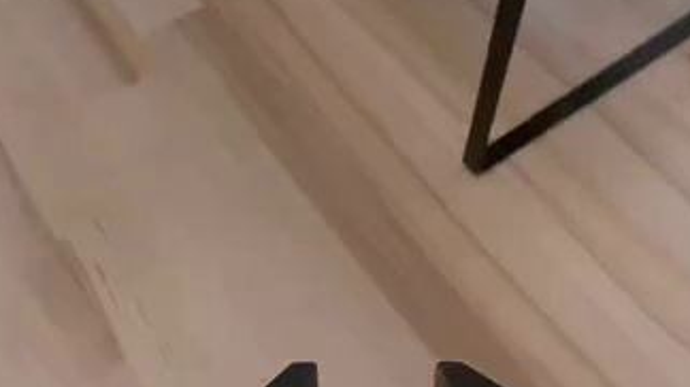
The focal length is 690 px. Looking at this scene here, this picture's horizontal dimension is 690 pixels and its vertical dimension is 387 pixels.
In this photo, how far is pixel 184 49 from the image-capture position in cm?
39.0

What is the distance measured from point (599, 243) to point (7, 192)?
0.29 metres

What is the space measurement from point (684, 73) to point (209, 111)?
0.25 metres

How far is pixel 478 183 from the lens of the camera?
34.2 centimetres

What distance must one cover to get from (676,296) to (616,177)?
6.4cm

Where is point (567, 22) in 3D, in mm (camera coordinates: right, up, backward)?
(121, 92, -394)

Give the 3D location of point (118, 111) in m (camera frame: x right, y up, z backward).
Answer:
(-0.120, 0.043, -0.369)

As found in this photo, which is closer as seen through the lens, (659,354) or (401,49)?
(659,354)

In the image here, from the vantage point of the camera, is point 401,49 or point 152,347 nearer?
point 152,347

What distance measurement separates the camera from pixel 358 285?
1.033 feet

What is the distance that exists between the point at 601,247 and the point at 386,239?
0.10 m

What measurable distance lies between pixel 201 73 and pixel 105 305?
0.453 feet

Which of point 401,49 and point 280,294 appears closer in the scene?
point 280,294

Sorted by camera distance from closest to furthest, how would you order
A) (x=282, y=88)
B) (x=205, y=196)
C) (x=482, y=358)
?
(x=482, y=358) → (x=205, y=196) → (x=282, y=88)

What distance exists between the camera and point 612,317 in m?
0.30

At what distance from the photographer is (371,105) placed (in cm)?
36.7

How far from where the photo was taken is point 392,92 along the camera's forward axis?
37.2 cm

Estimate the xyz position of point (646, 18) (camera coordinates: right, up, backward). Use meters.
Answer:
(0.163, 0.094, -0.394)

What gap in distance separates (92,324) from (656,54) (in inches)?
12.50

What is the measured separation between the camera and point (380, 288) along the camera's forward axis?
31.4cm

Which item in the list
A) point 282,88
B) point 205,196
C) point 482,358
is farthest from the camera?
point 282,88

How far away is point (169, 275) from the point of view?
1.047 ft

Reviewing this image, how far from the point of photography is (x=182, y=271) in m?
0.32
